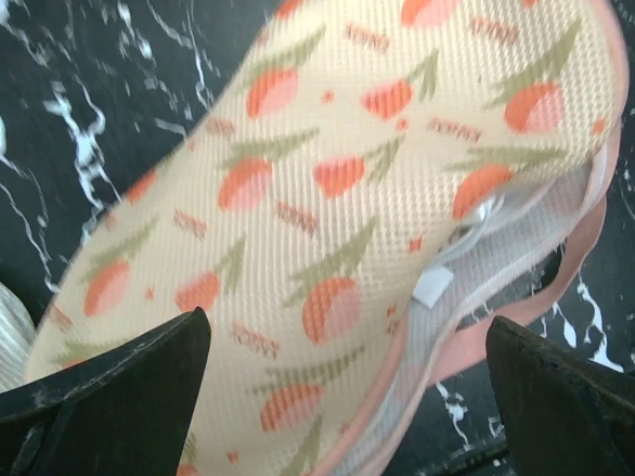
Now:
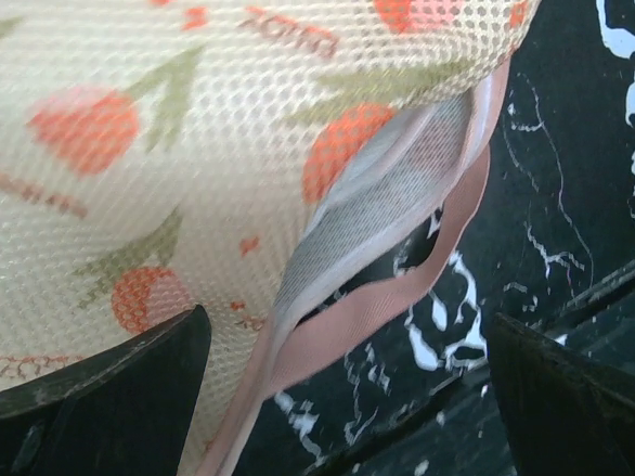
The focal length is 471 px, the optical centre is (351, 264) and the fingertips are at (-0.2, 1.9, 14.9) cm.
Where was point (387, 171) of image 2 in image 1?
[528, 211]
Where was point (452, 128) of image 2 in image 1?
[577, 181]
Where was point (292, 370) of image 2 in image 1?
[447, 365]
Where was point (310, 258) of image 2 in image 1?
[470, 276]
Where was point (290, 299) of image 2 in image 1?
[452, 306]
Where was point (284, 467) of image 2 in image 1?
[439, 446]
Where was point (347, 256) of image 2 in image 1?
[496, 275]
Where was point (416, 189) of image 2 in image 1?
[550, 226]
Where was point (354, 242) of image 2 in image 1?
[503, 265]
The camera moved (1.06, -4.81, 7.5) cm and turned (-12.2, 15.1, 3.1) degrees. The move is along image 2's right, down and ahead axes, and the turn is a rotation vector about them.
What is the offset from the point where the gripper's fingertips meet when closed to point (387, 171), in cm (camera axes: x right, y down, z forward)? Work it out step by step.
Same point in image 1: (528, 211)
Lens distortion: small
With the camera's turn undone = (528, 211) rotated by (12.2, -15.1, -3.1) degrees = (395, 105)
Parallax in y = 105 - 171 = -66 px
Pixels from centre = 105 - 264 = -159 px
Depth = (focal length * move down - pixels from centre * move ahead) / parallax = (471 * (-4.81) - (-159) * 7.5) / (-66) = (-2265.51 - (-1192.5)) / (-66) = -1073.01 / (-66) = 16.3 cm
Right of the camera = (x - centre x) * depth / focal length = (387 - 351) * 16.3 / 471 = 1.2 cm
Down from the camera = (y - centre y) * depth / focal length = (171 - 264) * 16.3 / 471 = -3.2 cm
Offset = (right, down, depth) - fingertips = (1.2, -3.2, 16.3) - (-0.2, 1.9, 14.9) = (1.4, -5.1, 1.4) cm
Is that point where the fingertips would close? no
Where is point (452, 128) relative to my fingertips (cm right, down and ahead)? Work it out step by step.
Same point in image 1: (577, 181)
Lens distortion: small
With the camera's turn undone = (577, 181) rotated by (12.2, -15.1, -3.1) degrees = (440, 75)
Parallax in y = 75 - 128 = -53 px
Pixels from centre = 75 - 264 = -189 px
Depth = (focal length * move down - pixels from centre * move ahead) / parallax = (471 * (-4.81) - (-189) * 7.5) / (-53) = (-2265.51 - (-1417.5)) / (-53) = -848.01 / (-53) = 16.0 cm
Right of the camera = (x - centre x) * depth / focal length = (452 - 351) * 16.0 / 471 = 3.4 cm
Down from the camera = (y - centre y) * depth / focal length = (128 - 264) * 16.0 / 471 = -4.6 cm
Offset = (right, down, depth) - fingertips = (3.4, -4.6, 16.0) - (-0.2, 1.9, 14.9) = (3.6, -6.5, 1.1) cm
Is that point where the fingertips would close? no
